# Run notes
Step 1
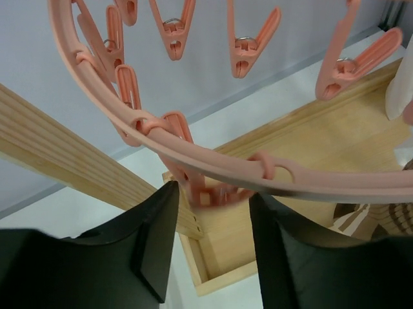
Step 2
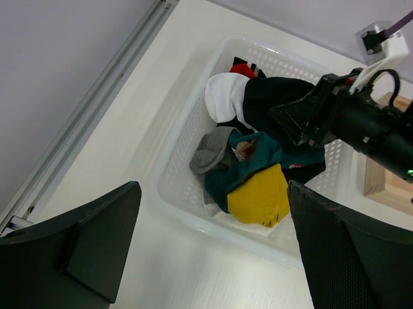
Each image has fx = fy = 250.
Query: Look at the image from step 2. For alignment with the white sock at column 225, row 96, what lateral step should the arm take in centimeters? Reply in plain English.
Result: Measured sideways from the fingers, the position of the white sock at column 225, row 96 is 2.4 centimetres to the right.
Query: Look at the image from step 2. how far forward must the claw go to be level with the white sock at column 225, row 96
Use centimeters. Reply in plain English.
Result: The forward distance from the fingertips along the gripper's axis to the white sock at column 225, row 96 is 26.8 centimetres.
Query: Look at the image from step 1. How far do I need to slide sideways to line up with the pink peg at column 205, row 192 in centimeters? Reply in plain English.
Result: For the fingers to line up with the pink peg at column 205, row 192, the hand should shift 0.3 centimetres to the left.
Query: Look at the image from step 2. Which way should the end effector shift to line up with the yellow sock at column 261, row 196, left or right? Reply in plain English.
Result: The yellow sock at column 261, row 196 lies to the gripper's right.
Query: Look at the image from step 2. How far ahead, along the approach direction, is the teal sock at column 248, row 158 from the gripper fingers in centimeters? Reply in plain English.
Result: Measured along the approach axis, the fingertips are short of the teal sock at column 248, row 158 by 16.1 centimetres.
